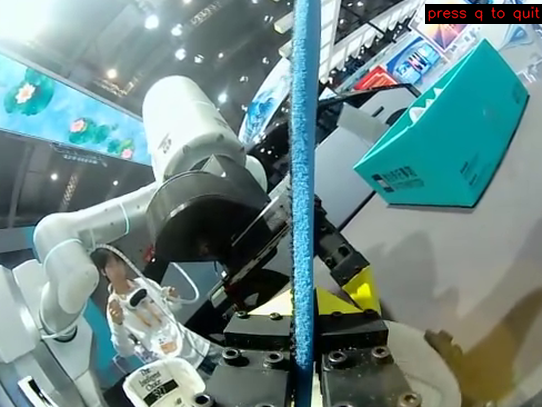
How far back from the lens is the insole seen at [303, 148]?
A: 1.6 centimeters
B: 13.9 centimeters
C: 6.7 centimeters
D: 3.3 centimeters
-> C
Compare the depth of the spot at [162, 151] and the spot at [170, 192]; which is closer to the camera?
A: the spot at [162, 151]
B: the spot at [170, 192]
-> B
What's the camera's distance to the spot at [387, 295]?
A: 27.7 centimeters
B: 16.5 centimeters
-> A
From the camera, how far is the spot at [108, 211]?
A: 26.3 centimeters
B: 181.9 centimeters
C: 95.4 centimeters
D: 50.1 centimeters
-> D
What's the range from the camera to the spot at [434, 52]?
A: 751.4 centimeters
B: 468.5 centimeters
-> B
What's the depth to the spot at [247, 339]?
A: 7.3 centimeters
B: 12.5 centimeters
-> A
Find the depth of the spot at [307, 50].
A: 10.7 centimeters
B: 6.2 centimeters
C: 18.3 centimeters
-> B
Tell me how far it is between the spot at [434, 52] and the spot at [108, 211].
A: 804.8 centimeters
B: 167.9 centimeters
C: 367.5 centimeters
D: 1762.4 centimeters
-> A
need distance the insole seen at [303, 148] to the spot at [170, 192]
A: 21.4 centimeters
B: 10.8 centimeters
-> B
